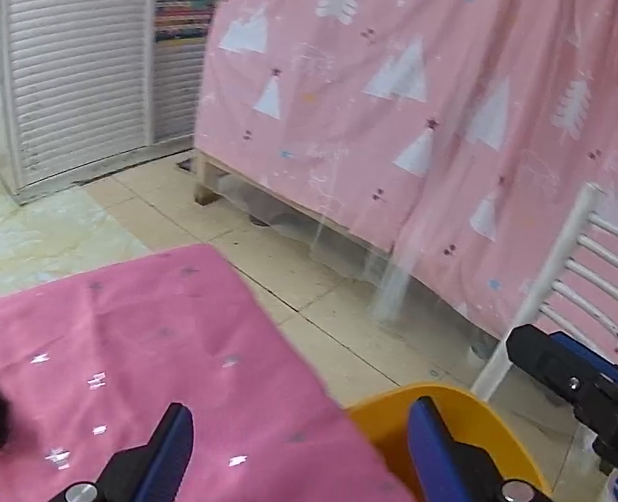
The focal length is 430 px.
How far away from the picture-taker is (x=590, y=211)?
1.481 feet

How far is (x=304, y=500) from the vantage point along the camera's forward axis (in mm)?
192

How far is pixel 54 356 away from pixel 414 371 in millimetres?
1177

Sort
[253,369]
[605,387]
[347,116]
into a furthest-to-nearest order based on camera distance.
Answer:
[347,116] > [253,369] > [605,387]

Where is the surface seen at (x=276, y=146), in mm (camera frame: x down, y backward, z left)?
(-365, -1464, 110)

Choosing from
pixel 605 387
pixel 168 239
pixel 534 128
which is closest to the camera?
pixel 605 387

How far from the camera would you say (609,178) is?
0.915 metres

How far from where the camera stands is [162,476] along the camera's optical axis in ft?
0.272

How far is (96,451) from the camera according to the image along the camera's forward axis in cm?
19.5

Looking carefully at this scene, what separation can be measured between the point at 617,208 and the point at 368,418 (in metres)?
0.960

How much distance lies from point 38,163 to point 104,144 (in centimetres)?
35.5

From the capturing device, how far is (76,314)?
10.73 inches

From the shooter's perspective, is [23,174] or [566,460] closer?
[566,460]

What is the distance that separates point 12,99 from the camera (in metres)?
1.424

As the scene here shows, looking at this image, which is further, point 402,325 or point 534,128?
point 402,325

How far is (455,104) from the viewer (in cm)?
109.4

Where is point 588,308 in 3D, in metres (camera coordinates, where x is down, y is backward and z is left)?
(0.061, -0.455, -0.350)

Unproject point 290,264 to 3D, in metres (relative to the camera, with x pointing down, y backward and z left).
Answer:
(0.050, -1.593, 0.070)

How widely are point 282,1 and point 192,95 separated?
1065 millimetres

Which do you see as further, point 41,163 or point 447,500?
point 41,163

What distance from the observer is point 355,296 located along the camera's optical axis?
1.503 meters

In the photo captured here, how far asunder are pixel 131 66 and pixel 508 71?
163.8cm

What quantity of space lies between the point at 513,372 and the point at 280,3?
1.475 meters
